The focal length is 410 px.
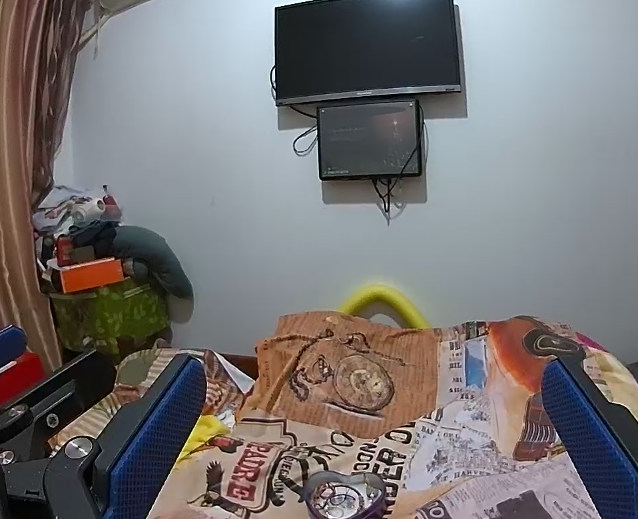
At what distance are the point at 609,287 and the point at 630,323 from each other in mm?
209

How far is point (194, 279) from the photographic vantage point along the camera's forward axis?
1922 millimetres

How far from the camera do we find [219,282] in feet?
6.177

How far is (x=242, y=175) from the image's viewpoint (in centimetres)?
174.7

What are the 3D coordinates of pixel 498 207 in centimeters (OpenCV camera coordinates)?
(68.2, -19.7, 145.7)

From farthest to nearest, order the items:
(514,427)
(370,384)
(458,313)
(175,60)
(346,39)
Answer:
1. (175,60)
2. (458,313)
3. (346,39)
4. (370,384)
5. (514,427)

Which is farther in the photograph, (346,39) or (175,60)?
(175,60)

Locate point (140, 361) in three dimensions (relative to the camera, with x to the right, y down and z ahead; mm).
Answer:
(-605, 340, 1260)

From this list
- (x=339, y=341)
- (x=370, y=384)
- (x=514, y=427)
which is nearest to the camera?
(x=514, y=427)

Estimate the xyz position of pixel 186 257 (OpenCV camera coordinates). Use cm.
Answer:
(-63.8, -0.5, 191.2)

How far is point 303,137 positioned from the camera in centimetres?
163.7

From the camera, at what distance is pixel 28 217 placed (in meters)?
1.611

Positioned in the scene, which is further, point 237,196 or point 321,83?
point 237,196

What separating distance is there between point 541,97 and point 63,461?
5.507ft

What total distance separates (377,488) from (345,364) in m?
0.393

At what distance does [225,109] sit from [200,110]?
0.457ft

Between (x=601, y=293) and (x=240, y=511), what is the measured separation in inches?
62.01

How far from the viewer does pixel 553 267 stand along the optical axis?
1.433 metres

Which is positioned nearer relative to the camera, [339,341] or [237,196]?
[339,341]

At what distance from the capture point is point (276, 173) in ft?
5.574

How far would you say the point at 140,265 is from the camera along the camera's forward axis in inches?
67.54

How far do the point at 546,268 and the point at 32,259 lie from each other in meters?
2.272

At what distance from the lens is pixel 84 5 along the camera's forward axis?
1827 mm
